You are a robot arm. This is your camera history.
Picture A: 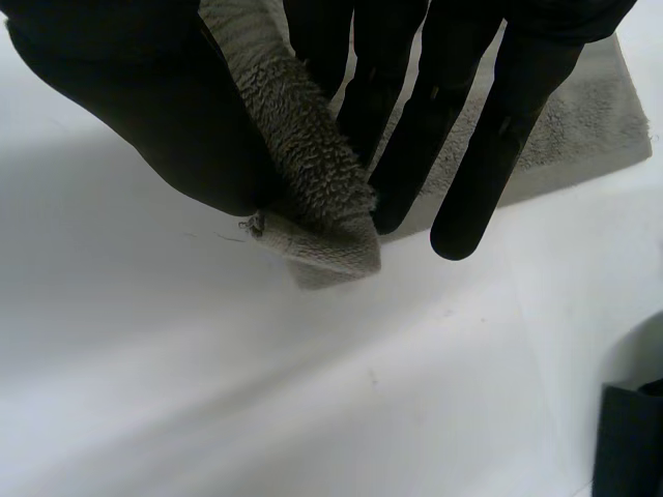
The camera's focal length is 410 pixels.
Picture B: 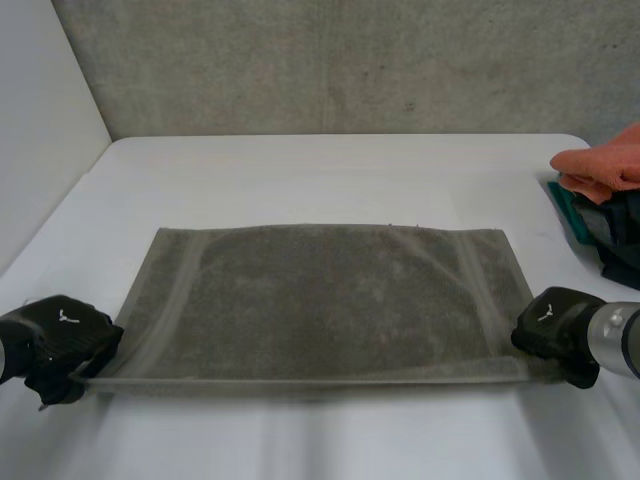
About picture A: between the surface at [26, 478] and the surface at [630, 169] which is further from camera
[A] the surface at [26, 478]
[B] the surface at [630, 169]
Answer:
B
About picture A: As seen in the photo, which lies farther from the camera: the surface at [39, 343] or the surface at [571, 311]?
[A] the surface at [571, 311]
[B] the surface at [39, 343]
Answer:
A
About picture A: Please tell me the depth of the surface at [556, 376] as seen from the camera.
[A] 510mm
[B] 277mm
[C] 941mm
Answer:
B
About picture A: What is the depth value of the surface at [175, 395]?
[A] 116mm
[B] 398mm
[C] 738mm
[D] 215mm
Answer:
D
